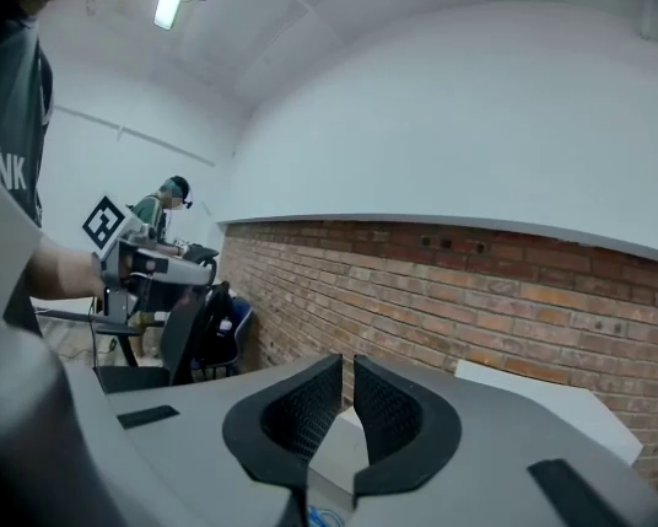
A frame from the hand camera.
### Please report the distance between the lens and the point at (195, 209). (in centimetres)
208.1 cm from the camera.

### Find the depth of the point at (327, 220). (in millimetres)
That's 1018 mm.

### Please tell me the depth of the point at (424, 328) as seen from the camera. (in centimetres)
The depth is 60.2 cm.

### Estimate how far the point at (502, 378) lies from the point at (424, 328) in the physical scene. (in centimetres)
Somewhere around 30.8 cm.

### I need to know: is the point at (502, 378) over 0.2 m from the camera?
yep

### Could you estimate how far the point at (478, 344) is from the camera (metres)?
It's about 0.469 m away.

